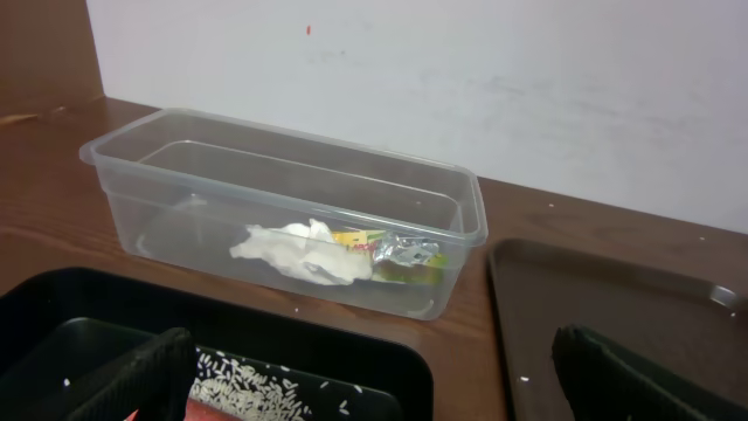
Say whether the black tray at pixel (82,315) is less than 0.1 meters from the pincer tips. (Y/N)
Answer: N.
